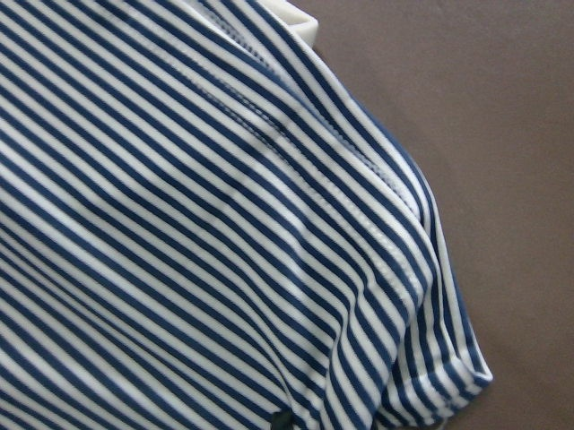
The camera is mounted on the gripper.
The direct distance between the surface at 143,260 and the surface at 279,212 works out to 5.3 centimeters.
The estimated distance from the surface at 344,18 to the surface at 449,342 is 12.7 centimeters.
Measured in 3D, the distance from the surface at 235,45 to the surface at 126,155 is 5.7 centimeters.
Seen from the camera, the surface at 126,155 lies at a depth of 15.2 centimeters.
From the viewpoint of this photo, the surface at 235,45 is 15.3 centimeters away.
